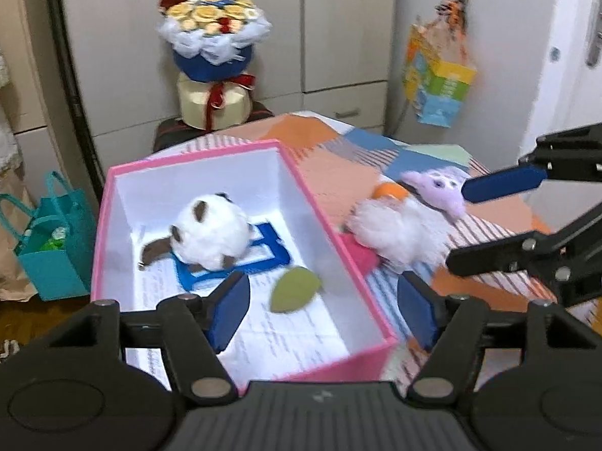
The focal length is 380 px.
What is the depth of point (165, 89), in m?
1.030
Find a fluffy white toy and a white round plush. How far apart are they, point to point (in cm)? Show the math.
Fluffy white toy: at (406, 232), depth ≈ 39.6 cm
White round plush: at (218, 237), depth ≈ 35.1 cm
Gap across the image ≈ 19.0 cm
Depth gap = 39.6 − 35.1 = 4.5 cm
Straight-line distance = √(gap across the image² + depth gap²) = √(19.0² + 4.5²) = 19.5 cm
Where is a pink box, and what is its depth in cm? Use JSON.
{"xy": [339, 338], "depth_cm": 34.1}
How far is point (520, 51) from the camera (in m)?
0.764
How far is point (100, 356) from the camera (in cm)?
6.3
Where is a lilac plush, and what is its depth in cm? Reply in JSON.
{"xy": [437, 187], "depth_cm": 50.8}
